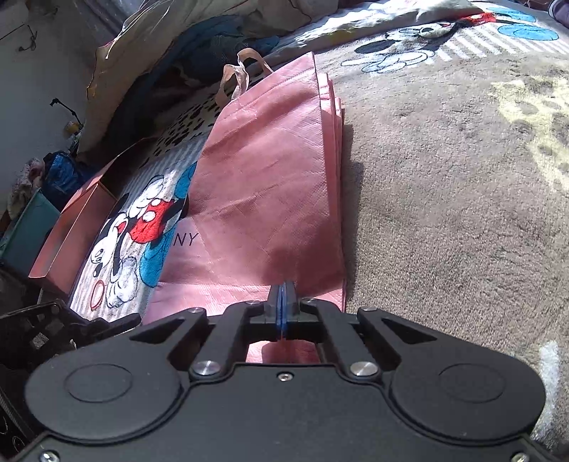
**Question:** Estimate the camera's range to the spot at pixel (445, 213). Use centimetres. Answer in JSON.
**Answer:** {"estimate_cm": 12.9}

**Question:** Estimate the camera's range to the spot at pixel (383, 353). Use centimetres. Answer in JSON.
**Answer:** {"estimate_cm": 6.5}

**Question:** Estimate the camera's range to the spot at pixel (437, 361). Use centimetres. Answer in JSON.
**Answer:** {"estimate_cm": 5.2}

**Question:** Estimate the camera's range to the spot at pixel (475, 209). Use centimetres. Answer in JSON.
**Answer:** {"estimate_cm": 11.9}

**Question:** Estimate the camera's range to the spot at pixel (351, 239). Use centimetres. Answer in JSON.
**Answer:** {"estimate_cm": 15.2}

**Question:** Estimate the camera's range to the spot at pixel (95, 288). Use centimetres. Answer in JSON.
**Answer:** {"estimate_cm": 30.0}

